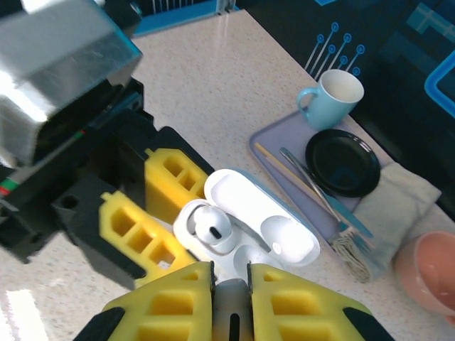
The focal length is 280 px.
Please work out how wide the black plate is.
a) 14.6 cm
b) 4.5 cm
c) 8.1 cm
a)
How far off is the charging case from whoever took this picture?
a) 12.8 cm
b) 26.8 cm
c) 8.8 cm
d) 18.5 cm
a)
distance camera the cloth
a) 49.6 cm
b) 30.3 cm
a)
